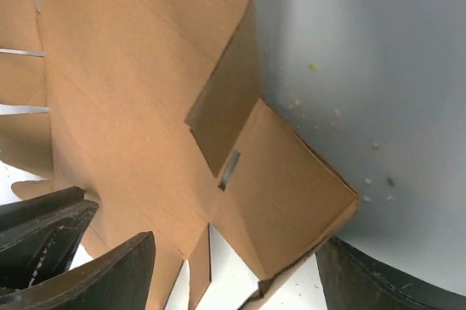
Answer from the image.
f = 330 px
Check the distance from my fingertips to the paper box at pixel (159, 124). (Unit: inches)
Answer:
3.4 inches
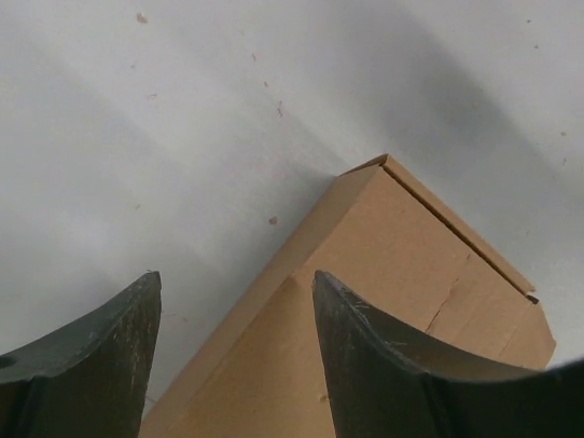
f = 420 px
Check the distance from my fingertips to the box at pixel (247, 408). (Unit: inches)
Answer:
2.1 inches
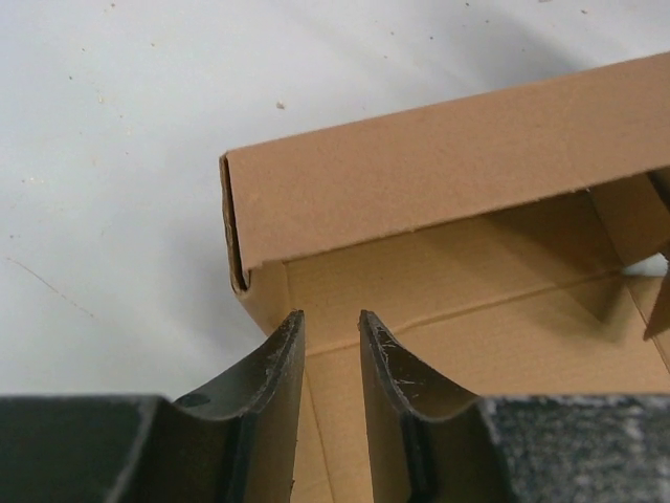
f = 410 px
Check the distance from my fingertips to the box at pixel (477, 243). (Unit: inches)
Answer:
4.1 inches
